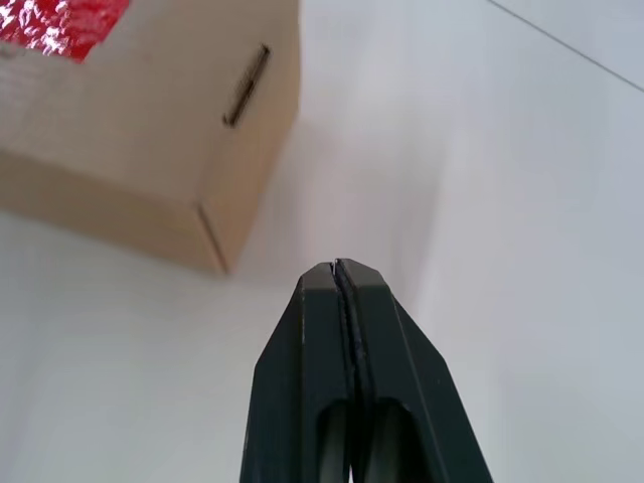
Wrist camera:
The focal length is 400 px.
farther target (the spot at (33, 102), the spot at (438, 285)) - the spot at (438, 285)
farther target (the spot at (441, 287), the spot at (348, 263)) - the spot at (441, 287)
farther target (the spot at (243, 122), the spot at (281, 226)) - the spot at (281, 226)
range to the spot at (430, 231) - 17.3 centimeters
